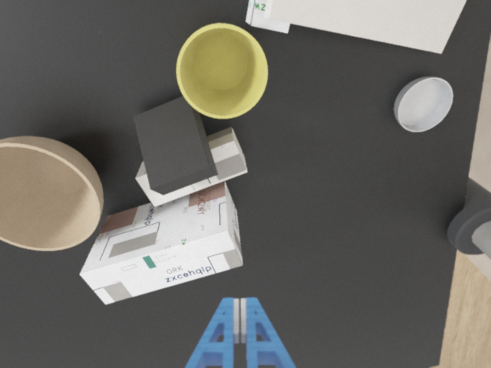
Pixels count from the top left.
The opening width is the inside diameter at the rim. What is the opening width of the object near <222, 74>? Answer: 6.9 centimetres.
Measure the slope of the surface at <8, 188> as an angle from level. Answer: 57 deg.
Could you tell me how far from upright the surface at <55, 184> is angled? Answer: 90 deg.
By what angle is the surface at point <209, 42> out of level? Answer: 0 deg.
